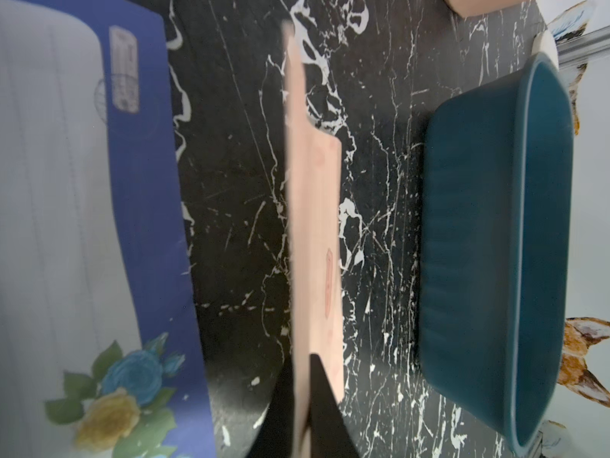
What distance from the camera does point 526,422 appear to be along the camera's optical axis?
189 millimetres

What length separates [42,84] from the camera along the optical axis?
0.223 feet

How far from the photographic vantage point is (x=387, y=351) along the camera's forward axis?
0.181 meters

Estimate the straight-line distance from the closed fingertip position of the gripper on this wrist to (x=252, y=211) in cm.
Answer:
6.2

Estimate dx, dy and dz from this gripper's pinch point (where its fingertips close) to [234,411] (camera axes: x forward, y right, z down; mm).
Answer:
(15, -30, 25)

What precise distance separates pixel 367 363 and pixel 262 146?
142 mm

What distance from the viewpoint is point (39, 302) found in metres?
0.070

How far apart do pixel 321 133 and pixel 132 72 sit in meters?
0.082

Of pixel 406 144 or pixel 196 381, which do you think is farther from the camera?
pixel 406 144

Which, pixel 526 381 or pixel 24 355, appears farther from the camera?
pixel 526 381

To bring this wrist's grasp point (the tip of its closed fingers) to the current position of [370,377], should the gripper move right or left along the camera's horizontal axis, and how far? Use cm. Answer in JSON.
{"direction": "right", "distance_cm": 4.4}

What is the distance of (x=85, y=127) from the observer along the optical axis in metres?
0.074

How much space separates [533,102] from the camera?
0.206 metres

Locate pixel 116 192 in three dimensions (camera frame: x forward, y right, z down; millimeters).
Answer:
(80, -59, -11)

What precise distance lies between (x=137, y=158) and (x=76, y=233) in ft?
0.088

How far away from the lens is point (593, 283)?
0.488 meters

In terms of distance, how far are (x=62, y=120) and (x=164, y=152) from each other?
26 millimetres

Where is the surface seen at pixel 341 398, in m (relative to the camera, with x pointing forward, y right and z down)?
(0.072, 0.010, 0.044)

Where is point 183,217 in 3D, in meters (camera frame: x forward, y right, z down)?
(0.094, -0.045, -0.004)

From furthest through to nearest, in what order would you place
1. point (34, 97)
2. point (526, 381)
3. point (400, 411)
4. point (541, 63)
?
point (526, 381)
point (400, 411)
point (541, 63)
point (34, 97)

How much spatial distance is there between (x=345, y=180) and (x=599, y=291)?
0.640 meters

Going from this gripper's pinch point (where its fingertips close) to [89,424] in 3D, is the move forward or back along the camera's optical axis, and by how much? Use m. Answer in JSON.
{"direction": "back", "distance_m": 0.018}

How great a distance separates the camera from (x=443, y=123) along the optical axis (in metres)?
0.178

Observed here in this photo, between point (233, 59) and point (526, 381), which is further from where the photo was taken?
point (526, 381)

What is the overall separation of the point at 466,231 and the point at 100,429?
0.199m

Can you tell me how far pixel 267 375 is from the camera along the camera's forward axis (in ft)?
0.397

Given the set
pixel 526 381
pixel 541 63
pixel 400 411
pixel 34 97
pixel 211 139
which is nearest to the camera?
pixel 34 97
